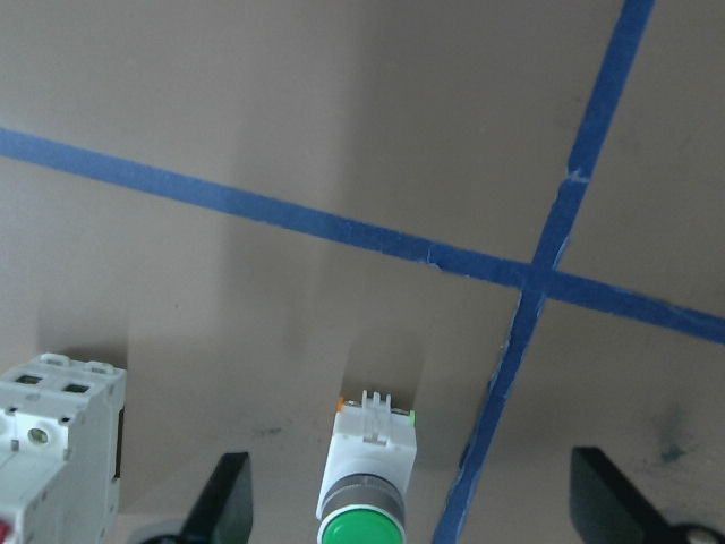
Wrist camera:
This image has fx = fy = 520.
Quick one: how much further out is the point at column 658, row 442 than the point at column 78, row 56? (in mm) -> The point at column 658, row 442 is more remote from the camera than the point at column 78, row 56 by 36 mm.
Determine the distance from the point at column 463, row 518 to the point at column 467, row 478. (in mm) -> distance from the point at column 463, row 518 to the point at column 467, row 478 is roughly 20 mm
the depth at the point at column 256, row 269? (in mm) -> In camera coordinates, the point at column 256, row 269 has a depth of 198 mm.
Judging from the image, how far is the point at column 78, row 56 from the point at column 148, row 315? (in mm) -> Measured in 3D, the distance from the point at column 78, row 56 to the point at column 148, row 315 is 96 mm.
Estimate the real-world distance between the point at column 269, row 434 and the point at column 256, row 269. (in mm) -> The actual distance between the point at column 269, row 434 and the point at column 256, row 269 is close to 72 mm.
